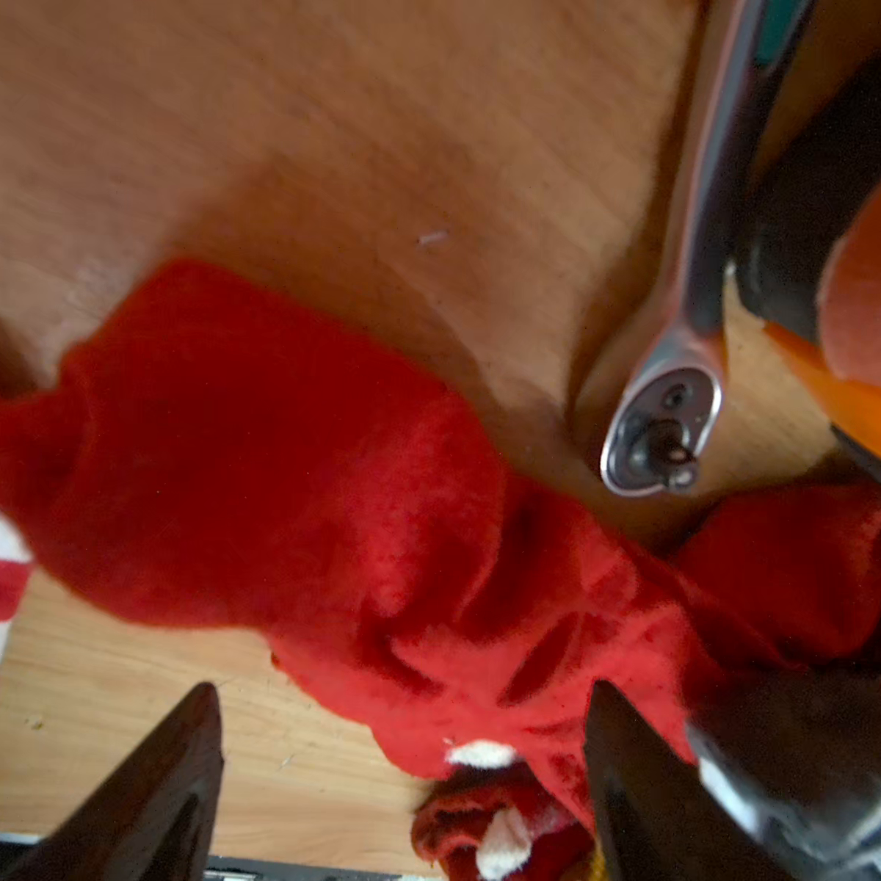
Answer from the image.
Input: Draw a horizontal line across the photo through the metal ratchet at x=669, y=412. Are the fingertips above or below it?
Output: below
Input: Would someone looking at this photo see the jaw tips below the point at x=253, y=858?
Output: no
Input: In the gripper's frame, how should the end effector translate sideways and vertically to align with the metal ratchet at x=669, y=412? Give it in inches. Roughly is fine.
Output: right by 2 in and up by 2 in
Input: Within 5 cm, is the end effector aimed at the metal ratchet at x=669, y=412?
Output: no
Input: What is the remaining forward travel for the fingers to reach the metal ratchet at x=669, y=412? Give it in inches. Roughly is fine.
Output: approximately 1 in
